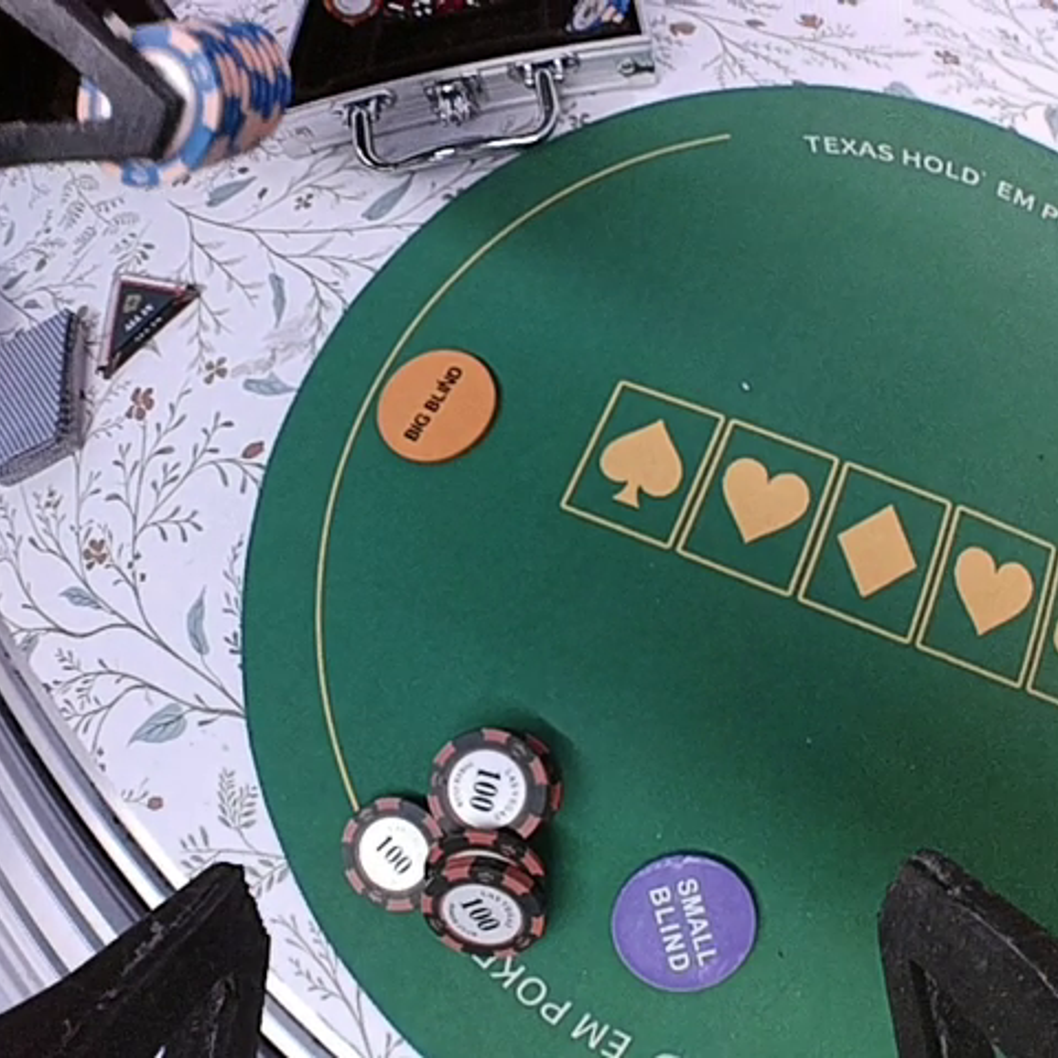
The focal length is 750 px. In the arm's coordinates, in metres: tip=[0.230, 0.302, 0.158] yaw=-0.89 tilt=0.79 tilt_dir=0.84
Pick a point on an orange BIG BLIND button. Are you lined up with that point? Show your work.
Orange BIG BLIND button: at (439, 397)
Where the gripper would land if lowered straight down: (642, 832)
Error right in the image ≈ -0.071 m
Error up in the image ≈ 0.163 m
Image right, in the arm's axes = (cos(yaw), sin(yaw)) = (cos(-0.89), sin(-0.89)) = (0.629, -0.777)
Image up, in the arm's axes = (-sin(yaw), cos(yaw)) = (0.777, 0.629)
Move = error right × image right + error up × image up = -0.071 × (0.629, -0.777) + 0.163 × (0.777, 0.629) = (0.082, 0.158) m
Target = tip + move = (0.230, 0.302) + (0.082, 0.158) = (0.312, 0.460) m
Length of the move = √(0.082² + 0.158²) = 0.178 m
Lined up (within 0.02 m)? 0.178 ≥ 0.02, so no
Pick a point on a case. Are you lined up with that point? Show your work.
Case: at (424, 89)
Where the gripper would land if lowered straight down: (642, 832)
Error right in the image ≈ -0.084 m
Error up in the image ≈ 0.333 m
Image right, in the arm's axes = (cos(yaw), sin(yaw)) = (cos(-0.89), sin(-0.89)) = (0.629, -0.777)
Image up, in the arm's axes = (-sin(yaw), cos(yaw)) = (0.777, 0.629)
Move = error right × image right + error up × image up = -0.084 × (0.629, -0.777) + 0.333 × (0.777, 0.629) = (0.206, 0.275) m
Target = tip + move = (0.230, 0.302) + (0.206, 0.275) = (0.436, 0.577) m
Length of the move = √(0.206² + 0.275²) = 0.344 m
Lined up (within 0.02 m)? 0.344 ≥ 0.02, so no
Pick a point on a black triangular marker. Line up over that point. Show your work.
Black triangular marker: at (146, 307)
Where the gripper would land if lowered straight down: (642, 832)
Error right in the image ≈ -0.238 m
Error up in the image ≈ 0.242 m
Image right, in the arm's axes = (cos(yaw), sin(yaw)) = (cos(-0.89), sin(-0.89)) = (0.629, -0.777)
Image up, in the arm's axes = (-sin(yaw), cos(yaw)) = (0.777, 0.629)
Move = error right × image right + error up × image up = -0.238 × (0.629, -0.777) + 0.242 × (0.777, 0.629) = (0.038, 0.337) m
Target = tip + move = (0.230, 0.302) + (0.038, 0.337) = (0.268, 0.639) m
Length of the move = √(0.038² + 0.337²) = 0.339 m
Lined up to begin with (within 0.02 m)? 0.339 ≥ 0.02, so no
